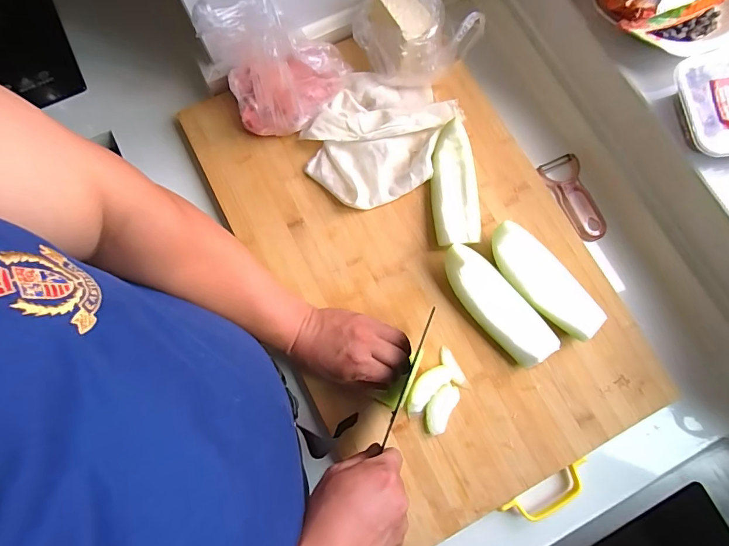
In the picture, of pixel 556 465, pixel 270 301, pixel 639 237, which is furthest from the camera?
pixel 639 237

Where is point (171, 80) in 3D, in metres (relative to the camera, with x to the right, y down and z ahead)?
(-0.295, -0.294, 0.613)

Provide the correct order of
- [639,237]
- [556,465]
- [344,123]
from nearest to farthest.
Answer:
1. [556,465]
2. [344,123]
3. [639,237]

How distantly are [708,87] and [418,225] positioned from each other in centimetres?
34.6

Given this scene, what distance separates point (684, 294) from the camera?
57.3 centimetres

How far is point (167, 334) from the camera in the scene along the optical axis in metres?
0.222

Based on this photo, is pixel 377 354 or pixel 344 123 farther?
pixel 344 123

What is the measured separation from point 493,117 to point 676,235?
30.8cm

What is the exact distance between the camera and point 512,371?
1.621 feet

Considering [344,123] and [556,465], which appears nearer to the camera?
[556,465]

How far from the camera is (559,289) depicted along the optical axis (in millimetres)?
488

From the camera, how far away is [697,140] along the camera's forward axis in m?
0.436

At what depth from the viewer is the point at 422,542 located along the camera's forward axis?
456 millimetres

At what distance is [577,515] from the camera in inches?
19.39

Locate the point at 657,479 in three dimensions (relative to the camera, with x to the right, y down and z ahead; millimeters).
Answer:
(363, 256, 498)

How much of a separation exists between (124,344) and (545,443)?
468 mm

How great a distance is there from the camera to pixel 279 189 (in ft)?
1.754

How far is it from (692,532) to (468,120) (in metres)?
0.788

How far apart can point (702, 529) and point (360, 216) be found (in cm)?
78.5

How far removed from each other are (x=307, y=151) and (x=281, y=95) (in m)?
0.076

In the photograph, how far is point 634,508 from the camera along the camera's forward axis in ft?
1.600

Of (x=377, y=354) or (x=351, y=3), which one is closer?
(x=377, y=354)

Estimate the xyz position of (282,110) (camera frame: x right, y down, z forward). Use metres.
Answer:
(-0.106, -0.210, 0.520)
